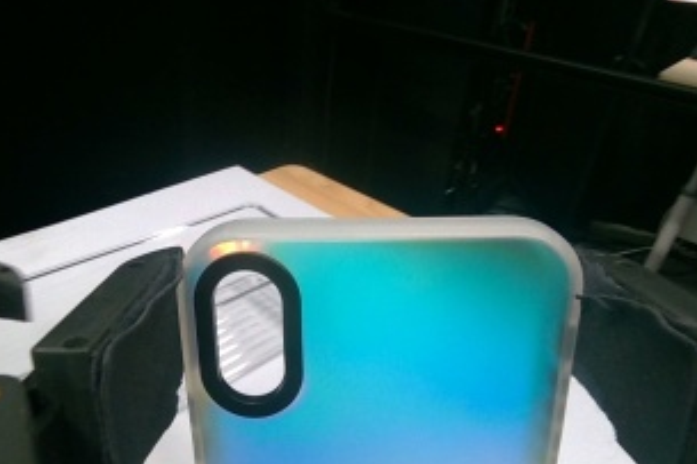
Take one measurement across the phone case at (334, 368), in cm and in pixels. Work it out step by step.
True span ≈ 6.6 cm
Endpoints: (186, 370), (570, 366)
Apparent span = √((570 - 186)² + (370 - 366)²) = 384 px
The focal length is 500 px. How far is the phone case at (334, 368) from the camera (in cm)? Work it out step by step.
Distance = focal length × true span / apparent span = 500 × 6.6 / 384 = 8.6 cm
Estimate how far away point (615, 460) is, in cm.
31.4
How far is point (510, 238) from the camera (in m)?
0.079
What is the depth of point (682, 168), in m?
1.533
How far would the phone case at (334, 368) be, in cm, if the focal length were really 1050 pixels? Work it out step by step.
Distance = focal length × true span / apparent span = 1050 × 6.6 / 384 = 18.0 cm
